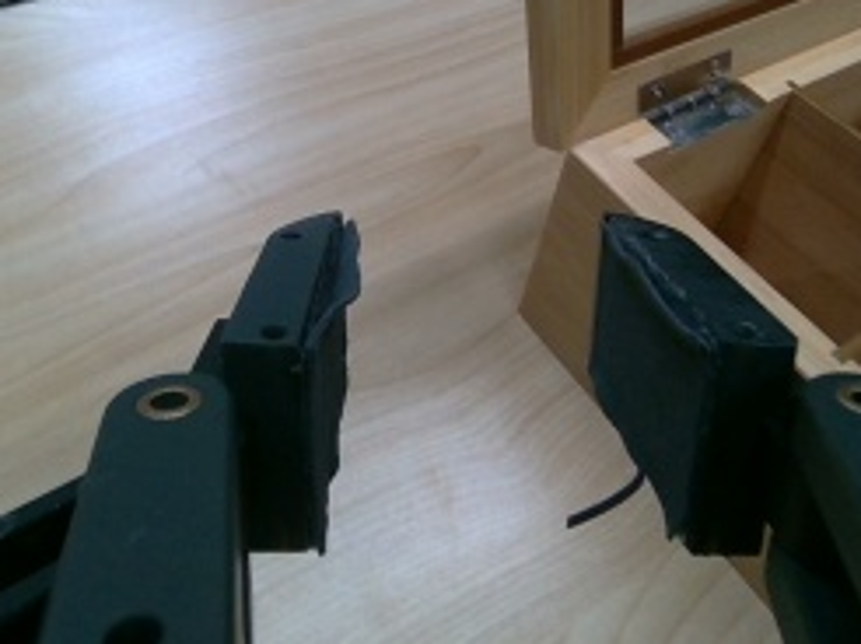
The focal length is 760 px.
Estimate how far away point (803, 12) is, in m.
0.236
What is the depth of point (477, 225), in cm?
28.2
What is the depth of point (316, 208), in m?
0.282
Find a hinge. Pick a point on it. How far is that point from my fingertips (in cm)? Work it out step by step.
Where the fingertips would meet: pixel (470, 284), depth ≈ 11.4 cm
Hinge: pixel (698, 99), depth ≈ 22.1 cm
Ahead = object depth - fingertip depth = 22.1 - 11.4 = 10.7 cm
Right of the fingertips ≈ 7.6 cm
Down from the fingertips ≈ -4.7 cm
Total distance = √(ahead² + right² + down²) = √(10.7² + 7.6² + (-4.7)²) = 13.9 cm
